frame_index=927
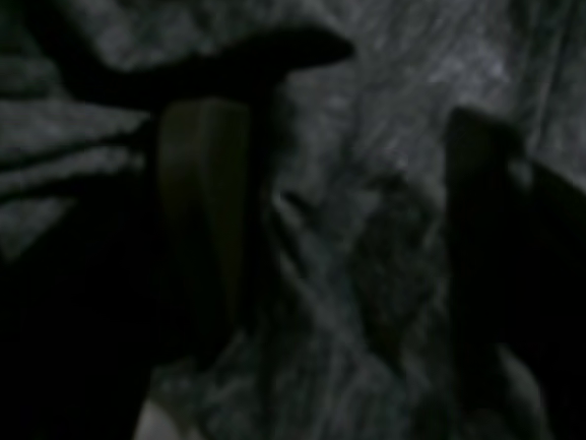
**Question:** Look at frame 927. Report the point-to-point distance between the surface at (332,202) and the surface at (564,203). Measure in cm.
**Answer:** 3.6 cm

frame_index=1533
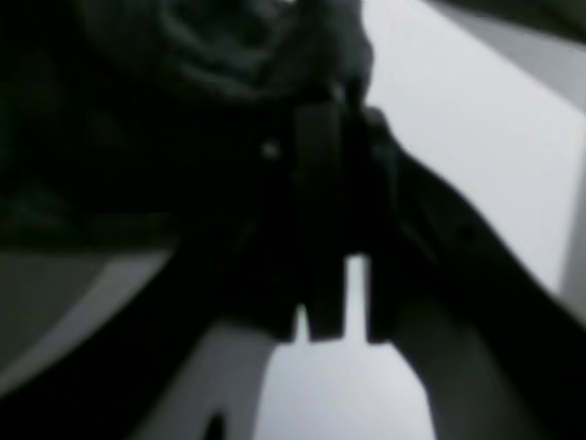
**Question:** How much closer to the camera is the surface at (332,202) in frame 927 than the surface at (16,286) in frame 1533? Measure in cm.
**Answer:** 16.7 cm

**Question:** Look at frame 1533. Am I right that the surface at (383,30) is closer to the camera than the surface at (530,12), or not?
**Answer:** yep

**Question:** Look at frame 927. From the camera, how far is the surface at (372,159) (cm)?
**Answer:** 9.3 cm

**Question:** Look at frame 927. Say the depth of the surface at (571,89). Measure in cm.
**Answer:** 9.7 cm

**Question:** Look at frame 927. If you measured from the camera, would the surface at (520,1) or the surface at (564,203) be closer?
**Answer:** the surface at (564,203)

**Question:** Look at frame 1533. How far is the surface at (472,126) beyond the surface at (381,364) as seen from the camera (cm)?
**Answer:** 12.2 cm

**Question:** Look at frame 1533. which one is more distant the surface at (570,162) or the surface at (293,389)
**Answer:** the surface at (570,162)

